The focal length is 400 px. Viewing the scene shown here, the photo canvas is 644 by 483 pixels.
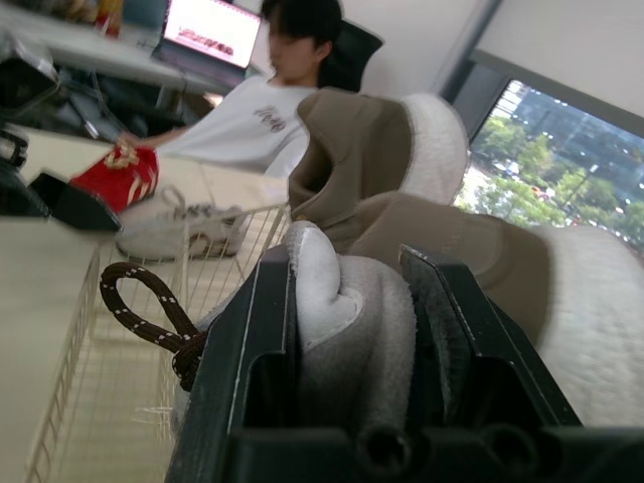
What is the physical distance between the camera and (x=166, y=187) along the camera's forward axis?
0.630 metres

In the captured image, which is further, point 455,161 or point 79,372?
point 79,372

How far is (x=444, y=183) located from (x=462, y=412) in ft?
0.595

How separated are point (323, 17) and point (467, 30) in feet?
1.296

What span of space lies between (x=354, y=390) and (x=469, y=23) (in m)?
1.167

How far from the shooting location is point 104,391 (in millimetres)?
323

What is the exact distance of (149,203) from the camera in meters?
0.577

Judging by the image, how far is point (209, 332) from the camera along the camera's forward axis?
6.3 centimetres

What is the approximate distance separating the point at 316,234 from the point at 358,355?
0.027m

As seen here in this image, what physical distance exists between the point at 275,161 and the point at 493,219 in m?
0.848

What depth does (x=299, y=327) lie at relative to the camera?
67mm

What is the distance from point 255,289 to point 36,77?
0.267m

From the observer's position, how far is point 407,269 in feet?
0.303

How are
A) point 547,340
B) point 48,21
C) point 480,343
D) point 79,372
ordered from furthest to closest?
point 48,21 > point 79,372 > point 547,340 > point 480,343

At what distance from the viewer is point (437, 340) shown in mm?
72

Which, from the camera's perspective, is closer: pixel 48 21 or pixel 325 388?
pixel 325 388

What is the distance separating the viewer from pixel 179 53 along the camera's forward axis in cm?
110.3

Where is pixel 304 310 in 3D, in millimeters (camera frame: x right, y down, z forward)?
(-3, 12, 69)

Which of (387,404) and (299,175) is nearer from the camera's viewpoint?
(387,404)

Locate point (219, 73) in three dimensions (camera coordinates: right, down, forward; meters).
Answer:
(-0.297, -0.482, 1.120)

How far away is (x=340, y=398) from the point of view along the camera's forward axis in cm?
6.7

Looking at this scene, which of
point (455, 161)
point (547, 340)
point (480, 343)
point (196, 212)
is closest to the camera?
point (480, 343)

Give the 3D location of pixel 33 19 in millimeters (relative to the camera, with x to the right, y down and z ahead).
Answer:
(-719, -553, 967)
